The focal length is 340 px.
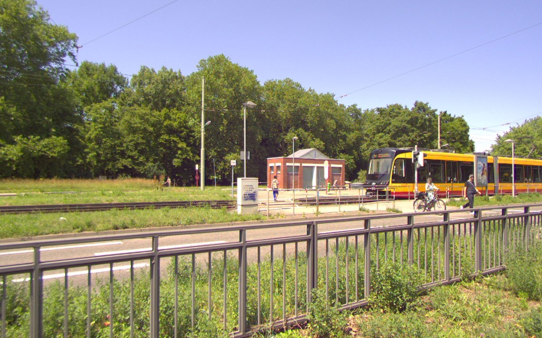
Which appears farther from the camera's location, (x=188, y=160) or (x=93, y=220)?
(x=188, y=160)

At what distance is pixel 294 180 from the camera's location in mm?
34982

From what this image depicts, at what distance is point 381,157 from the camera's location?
80.0 feet

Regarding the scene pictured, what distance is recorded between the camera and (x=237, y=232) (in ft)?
30.9

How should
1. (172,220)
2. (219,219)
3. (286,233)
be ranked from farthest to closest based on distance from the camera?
(219,219)
(172,220)
(286,233)

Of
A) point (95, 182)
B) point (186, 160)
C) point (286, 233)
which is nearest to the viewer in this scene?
point (286, 233)

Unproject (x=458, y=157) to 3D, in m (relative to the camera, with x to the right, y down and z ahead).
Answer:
(13.88, -0.80, 25.78)

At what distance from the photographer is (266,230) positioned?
9873mm

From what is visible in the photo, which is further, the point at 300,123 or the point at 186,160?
the point at 300,123

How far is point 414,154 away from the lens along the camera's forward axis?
1853 cm

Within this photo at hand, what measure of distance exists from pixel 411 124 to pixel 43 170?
58.0 metres

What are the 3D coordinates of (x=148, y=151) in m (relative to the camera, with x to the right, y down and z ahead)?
(-18.20, -2.52, 49.59)

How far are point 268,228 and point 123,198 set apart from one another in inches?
463

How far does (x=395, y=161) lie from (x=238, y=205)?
1674 centimetres

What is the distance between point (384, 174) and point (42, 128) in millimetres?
37988

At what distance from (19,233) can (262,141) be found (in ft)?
233

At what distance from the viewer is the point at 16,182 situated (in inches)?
1133

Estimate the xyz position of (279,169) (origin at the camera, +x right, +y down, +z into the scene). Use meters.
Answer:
(0.84, 0.10, 34.25)

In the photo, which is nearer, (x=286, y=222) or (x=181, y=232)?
(x=181, y=232)

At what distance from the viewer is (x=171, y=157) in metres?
52.1

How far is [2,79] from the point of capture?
35.6m

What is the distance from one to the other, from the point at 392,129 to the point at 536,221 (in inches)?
2374

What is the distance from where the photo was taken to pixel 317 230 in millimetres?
9830
